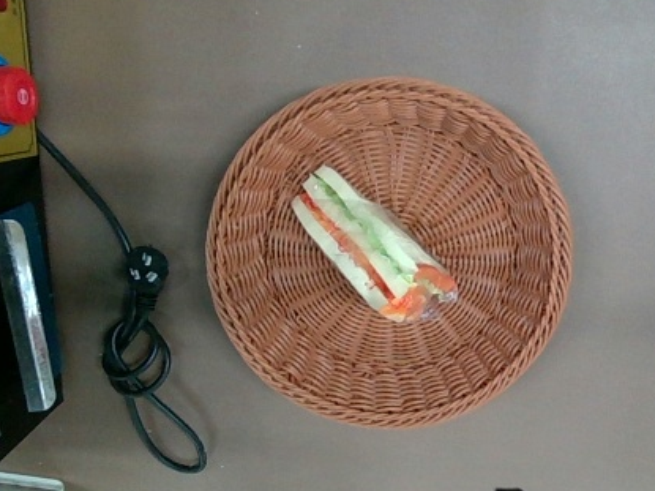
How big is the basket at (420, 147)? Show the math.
Real size ≈ 29.4 cm
Opposite edges: (207, 252), (570, 252)
Size in pixels = 570 − 207 = 363 px
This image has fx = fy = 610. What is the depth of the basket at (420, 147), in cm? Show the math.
Depth = focal length × real size / size in pixels = 610 × 29.4 / 363 = 49.4 cm
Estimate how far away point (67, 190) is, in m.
0.526
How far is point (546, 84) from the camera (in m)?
0.511
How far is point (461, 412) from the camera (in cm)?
52.8
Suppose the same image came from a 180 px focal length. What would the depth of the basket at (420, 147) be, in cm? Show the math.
Depth = focal length × real size / size in pixels = 180 × 29.4 / 363 = 14.6 cm
